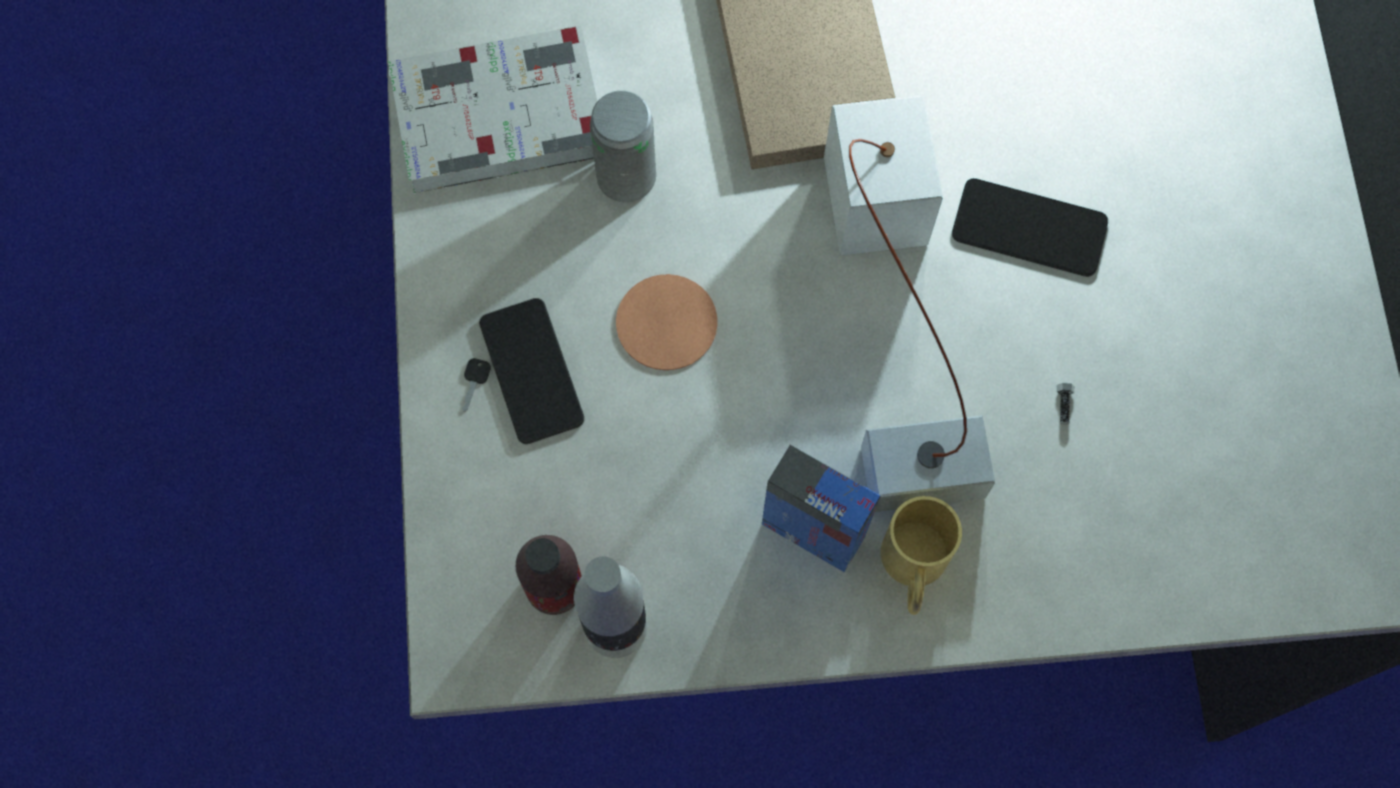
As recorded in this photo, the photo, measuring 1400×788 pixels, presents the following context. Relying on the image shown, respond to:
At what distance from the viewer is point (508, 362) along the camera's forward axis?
1706 millimetres

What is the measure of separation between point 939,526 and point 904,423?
116 mm

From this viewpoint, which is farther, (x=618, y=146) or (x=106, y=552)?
(x=106, y=552)

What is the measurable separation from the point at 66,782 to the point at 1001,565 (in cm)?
145.8

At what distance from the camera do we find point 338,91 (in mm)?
2758

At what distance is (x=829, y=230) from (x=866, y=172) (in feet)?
0.395

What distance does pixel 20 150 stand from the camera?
8.940ft

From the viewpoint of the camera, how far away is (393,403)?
8.503ft

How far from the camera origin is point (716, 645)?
1.625m

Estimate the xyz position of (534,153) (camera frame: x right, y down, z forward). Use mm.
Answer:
(-169, -245, 1752)

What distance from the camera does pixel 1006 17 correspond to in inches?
72.35

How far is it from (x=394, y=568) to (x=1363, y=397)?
1.392 meters

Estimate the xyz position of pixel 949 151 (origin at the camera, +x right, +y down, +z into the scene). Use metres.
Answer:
(0.260, -0.252, 1.788)

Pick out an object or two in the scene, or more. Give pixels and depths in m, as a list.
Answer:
- bottle [611,608]: 1.461 m

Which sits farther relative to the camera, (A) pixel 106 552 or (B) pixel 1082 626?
(A) pixel 106 552

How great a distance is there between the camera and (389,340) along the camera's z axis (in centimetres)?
262.4

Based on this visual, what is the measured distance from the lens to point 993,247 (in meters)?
1.745

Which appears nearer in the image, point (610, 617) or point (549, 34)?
point (610, 617)
